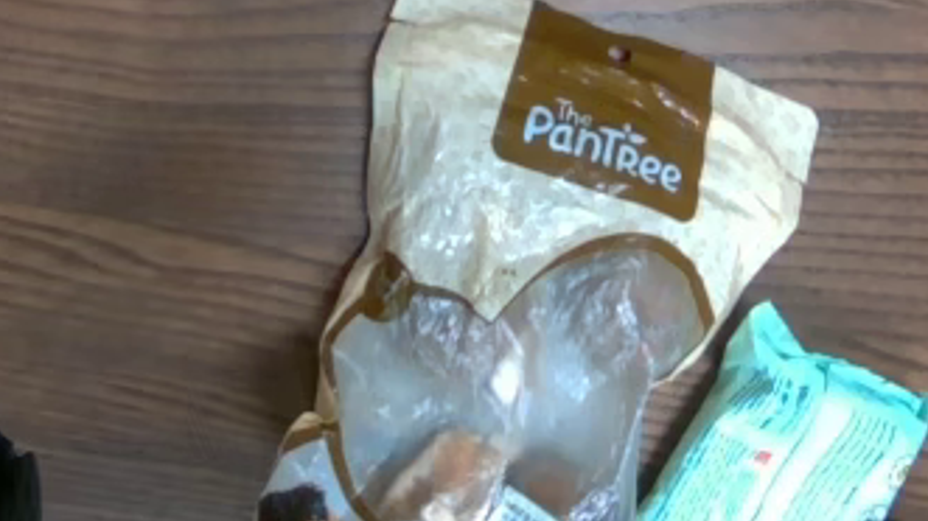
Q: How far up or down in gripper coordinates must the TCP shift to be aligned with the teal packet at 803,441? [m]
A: Down: 0.144 meters.
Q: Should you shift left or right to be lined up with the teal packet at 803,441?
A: Right.
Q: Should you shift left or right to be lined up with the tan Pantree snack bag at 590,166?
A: Right.
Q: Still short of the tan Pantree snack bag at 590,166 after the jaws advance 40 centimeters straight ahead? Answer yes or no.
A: No.
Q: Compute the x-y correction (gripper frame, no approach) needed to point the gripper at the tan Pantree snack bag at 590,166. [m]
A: Right: 0.041 meters, down: 0.055 meters.
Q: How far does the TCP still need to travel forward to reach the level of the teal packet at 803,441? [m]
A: 0.158 meters.
